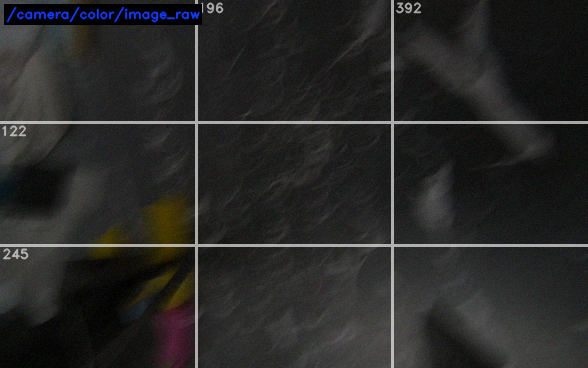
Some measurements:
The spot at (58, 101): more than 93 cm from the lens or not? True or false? False
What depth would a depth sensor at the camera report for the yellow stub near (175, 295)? Approximately 27.2 cm
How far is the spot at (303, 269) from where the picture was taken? Approximately 19.7 cm
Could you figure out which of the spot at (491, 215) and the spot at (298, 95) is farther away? The spot at (298, 95)
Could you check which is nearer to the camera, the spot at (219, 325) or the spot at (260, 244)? The spot at (260, 244)
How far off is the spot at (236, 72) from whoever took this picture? Approximately 20.2 cm
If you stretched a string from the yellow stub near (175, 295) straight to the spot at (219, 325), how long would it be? Approximately 5.2 cm
